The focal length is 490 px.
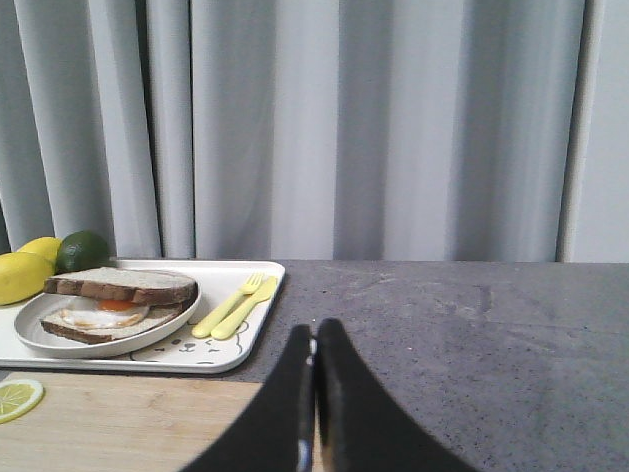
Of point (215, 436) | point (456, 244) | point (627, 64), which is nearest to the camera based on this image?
point (215, 436)

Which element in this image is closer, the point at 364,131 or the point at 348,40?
the point at 348,40

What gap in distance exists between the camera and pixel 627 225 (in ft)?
2.271

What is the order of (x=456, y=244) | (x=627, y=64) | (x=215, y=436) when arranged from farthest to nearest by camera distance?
(x=456, y=244) > (x=627, y=64) > (x=215, y=436)

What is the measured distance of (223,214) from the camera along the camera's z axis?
0.777 meters

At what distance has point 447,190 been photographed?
0.723 m

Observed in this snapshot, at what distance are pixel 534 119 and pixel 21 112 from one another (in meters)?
0.769

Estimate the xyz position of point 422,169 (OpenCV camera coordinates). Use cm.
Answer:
(16.0, -9.8, 72.8)

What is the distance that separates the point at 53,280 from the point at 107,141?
277 millimetres

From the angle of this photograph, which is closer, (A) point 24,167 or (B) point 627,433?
(B) point 627,433

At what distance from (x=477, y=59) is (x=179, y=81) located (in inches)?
16.41

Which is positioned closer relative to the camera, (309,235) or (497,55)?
(497,55)

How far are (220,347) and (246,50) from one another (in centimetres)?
43.1

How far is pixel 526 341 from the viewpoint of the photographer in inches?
20.37

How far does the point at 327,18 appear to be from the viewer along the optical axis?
665mm

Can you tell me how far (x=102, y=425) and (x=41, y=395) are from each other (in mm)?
74

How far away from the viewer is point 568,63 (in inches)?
25.85

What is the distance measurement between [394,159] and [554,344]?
13.47 inches

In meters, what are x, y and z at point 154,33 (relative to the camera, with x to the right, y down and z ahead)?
(-0.224, -0.283, 0.686)

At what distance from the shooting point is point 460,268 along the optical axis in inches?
28.07

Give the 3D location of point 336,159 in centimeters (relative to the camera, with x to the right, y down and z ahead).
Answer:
(3.2, -11.2, 72.0)

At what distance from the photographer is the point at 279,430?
7.2 cm

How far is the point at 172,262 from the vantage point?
72.8 centimetres
